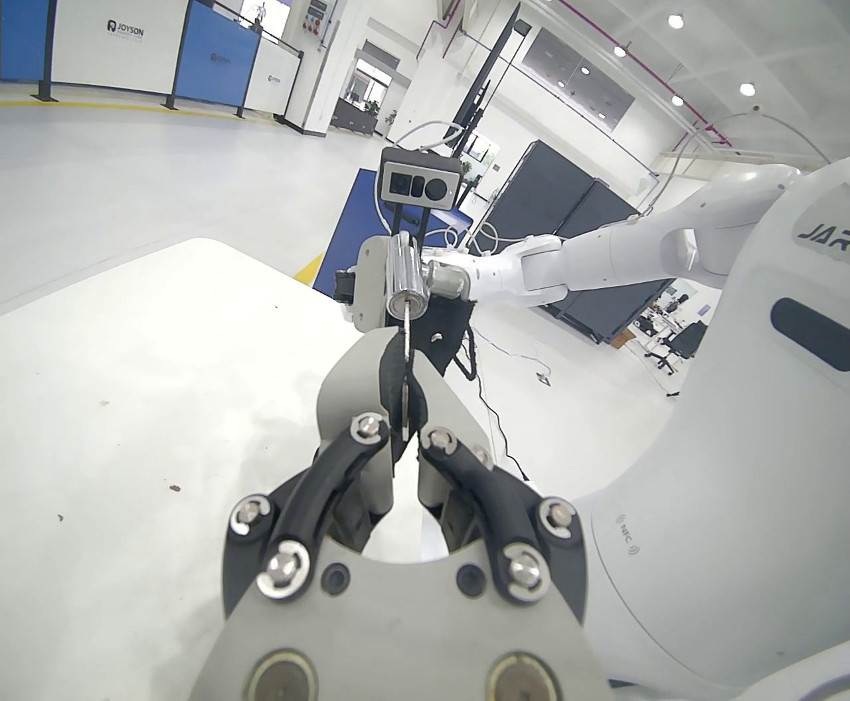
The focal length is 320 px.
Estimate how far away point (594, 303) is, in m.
3.715
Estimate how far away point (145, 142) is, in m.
2.335
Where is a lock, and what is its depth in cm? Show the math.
Position in the image: (405, 278)
Endpoints: (385, 279), (424, 279)
Apparent span = 424 - 385 = 39 px
True span: about 1.8 cm
Distance = focal length * true span / apparent span = 320 * 1.8 / 39 = 14.8 cm
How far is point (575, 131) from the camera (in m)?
5.261
